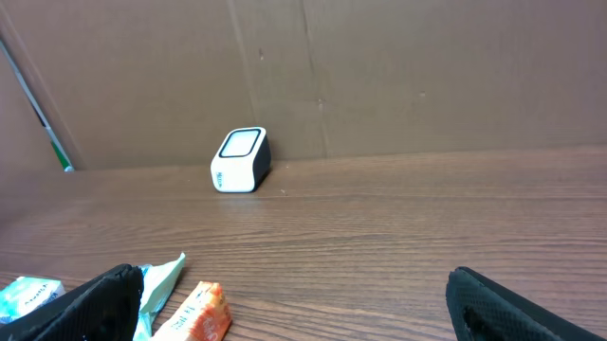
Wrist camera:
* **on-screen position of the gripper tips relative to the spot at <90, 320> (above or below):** above
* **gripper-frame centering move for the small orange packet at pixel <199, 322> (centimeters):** 9 to the left, then 16 down
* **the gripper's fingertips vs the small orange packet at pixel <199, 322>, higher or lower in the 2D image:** higher
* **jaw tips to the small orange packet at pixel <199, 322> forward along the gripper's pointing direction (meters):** 0.11
